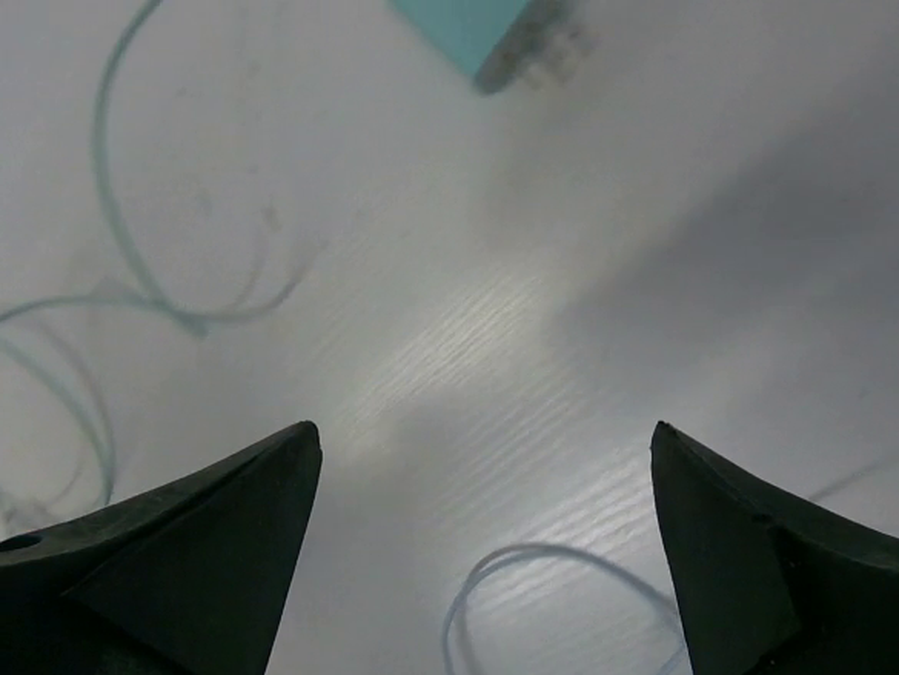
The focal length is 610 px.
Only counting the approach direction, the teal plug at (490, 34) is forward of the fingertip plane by 14 centimetres.
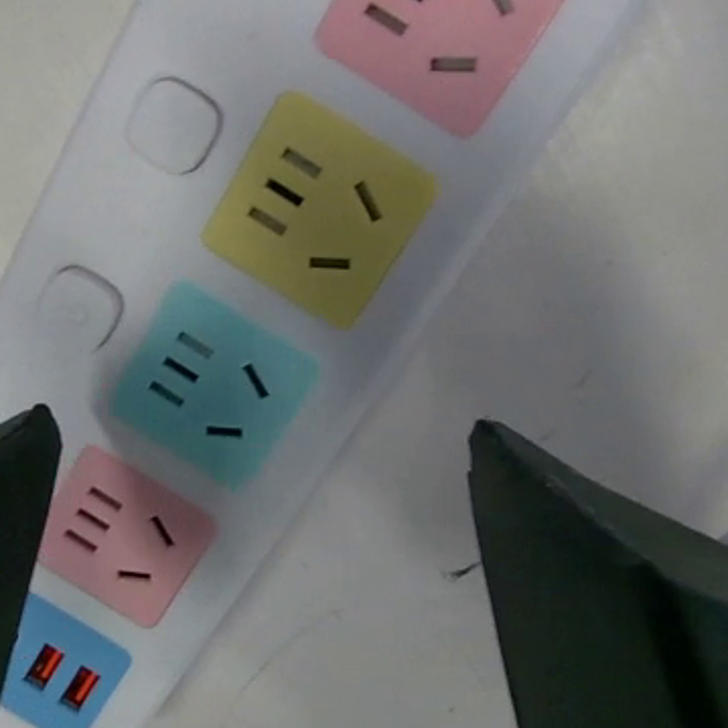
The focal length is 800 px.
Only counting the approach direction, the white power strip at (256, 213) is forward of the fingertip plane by 3 centimetres.
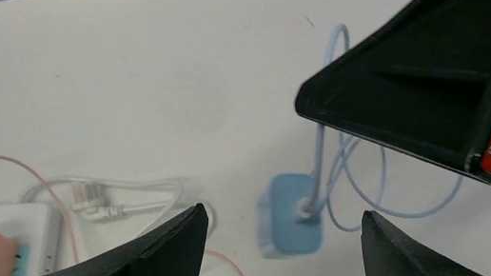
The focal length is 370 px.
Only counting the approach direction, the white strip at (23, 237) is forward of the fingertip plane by 9 centimetres.
